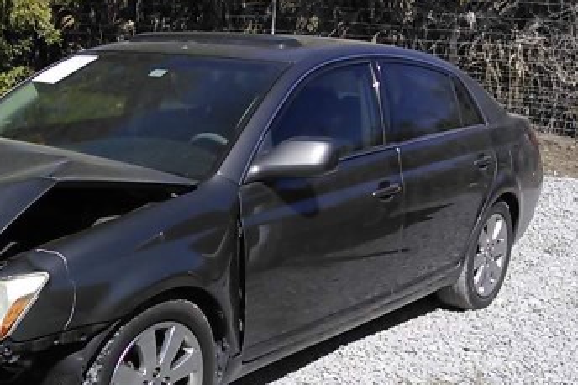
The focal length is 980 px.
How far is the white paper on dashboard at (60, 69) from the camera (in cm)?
493.0
